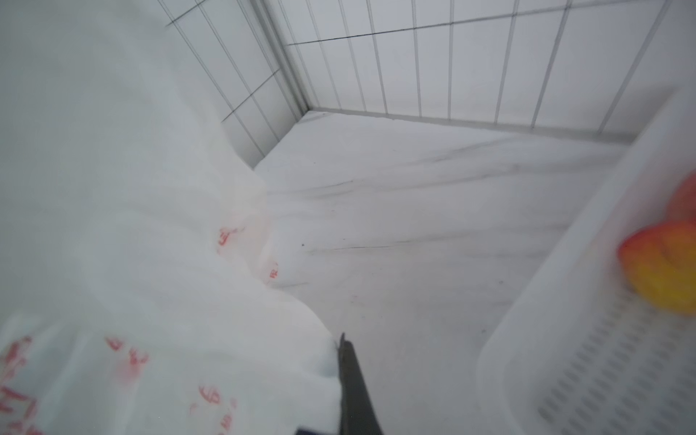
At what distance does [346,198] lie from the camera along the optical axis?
412 millimetres

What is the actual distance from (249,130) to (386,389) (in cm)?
56.1

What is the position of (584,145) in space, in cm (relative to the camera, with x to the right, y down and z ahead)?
(32.8, -8.9, 32.2)

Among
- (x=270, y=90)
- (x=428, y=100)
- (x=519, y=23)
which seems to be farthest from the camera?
(x=270, y=90)

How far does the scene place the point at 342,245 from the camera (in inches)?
14.16

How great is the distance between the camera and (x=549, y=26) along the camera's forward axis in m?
0.292

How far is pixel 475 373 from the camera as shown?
0.226 m

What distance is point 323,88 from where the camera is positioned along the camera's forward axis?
59.2 centimetres

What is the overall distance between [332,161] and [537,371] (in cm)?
40.1

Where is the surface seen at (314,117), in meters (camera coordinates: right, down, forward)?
(-0.058, -0.230, 0.605)

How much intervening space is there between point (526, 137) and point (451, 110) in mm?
130

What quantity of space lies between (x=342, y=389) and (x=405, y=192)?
33.4 cm

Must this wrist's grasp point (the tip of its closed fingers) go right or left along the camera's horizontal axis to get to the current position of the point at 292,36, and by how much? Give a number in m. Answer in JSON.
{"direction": "left", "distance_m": 0.100}

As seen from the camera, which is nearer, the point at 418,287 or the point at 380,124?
the point at 418,287

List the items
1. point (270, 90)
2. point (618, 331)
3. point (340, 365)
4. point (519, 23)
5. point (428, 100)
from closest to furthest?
point (340, 365), point (618, 331), point (519, 23), point (428, 100), point (270, 90)

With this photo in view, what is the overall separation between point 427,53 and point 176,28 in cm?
43.9

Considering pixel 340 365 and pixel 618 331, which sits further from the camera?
pixel 618 331

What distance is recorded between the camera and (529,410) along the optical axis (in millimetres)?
201

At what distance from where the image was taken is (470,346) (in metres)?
0.239

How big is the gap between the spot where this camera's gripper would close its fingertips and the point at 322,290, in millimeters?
238

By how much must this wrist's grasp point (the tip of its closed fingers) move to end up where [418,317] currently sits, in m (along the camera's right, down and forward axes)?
(0.089, 0.053, 0.175)

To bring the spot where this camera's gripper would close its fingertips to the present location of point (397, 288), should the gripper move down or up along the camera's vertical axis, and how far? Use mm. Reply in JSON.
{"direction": "down", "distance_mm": 30}

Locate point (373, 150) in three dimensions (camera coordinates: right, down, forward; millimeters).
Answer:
(67, -118, 459)

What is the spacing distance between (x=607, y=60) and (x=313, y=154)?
0.437 meters

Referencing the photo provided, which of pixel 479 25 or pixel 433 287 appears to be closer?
pixel 433 287

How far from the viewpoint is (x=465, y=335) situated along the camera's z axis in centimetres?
24.6

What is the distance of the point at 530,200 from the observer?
0.992 feet
